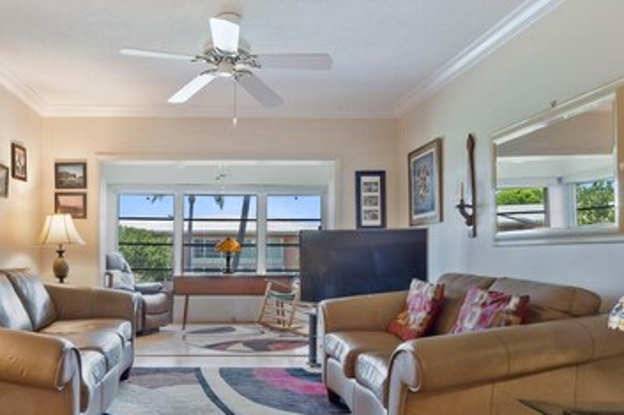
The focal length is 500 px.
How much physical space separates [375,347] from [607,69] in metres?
1.72

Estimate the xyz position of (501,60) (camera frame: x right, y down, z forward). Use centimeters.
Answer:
(116, -91, 361)

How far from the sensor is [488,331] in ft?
6.95

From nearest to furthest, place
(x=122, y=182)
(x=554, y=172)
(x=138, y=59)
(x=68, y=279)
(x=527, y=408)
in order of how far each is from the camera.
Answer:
(x=527, y=408), (x=554, y=172), (x=138, y=59), (x=68, y=279), (x=122, y=182)

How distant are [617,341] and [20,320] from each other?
3096mm

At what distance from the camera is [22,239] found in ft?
13.5

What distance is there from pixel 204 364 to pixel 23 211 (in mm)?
2133

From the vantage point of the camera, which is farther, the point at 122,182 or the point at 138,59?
the point at 122,182

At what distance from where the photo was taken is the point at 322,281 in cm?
413

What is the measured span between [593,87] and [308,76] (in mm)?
2028

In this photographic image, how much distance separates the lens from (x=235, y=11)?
297 cm

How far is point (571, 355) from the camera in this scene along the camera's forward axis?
209 centimetres

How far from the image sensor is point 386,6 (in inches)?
122

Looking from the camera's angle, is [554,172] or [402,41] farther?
[402,41]

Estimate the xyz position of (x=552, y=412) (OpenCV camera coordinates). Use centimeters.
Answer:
(78, 69, 177)

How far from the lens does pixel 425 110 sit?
479cm

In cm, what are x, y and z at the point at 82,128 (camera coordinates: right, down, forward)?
(-228, -79, 478)

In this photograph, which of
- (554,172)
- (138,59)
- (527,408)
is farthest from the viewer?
(138,59)

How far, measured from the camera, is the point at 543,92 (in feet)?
10.3

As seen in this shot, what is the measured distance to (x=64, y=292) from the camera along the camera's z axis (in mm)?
3601

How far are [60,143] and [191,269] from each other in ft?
9.66

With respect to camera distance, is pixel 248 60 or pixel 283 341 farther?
pixel 283 341

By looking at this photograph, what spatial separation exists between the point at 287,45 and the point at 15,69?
2.12 m
